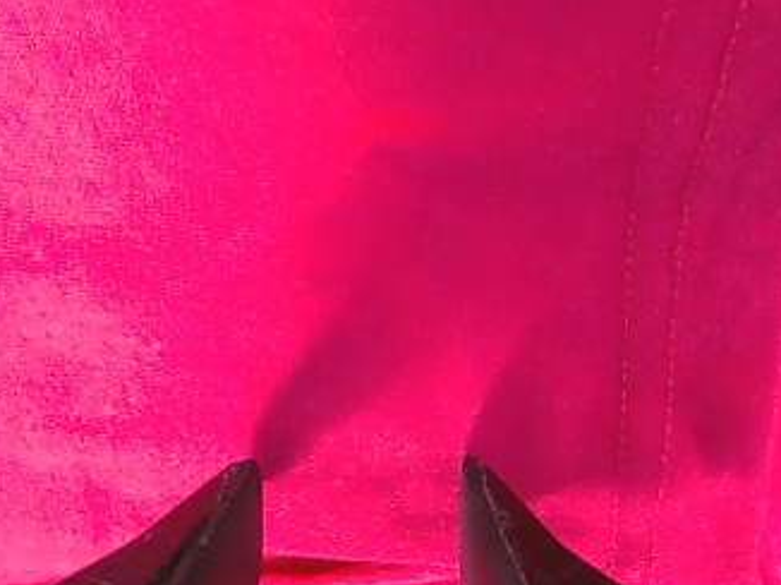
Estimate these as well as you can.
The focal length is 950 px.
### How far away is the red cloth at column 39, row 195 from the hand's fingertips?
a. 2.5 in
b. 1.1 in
a.

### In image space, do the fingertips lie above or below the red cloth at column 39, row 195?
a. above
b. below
b.

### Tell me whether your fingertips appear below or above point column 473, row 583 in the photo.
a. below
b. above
b.

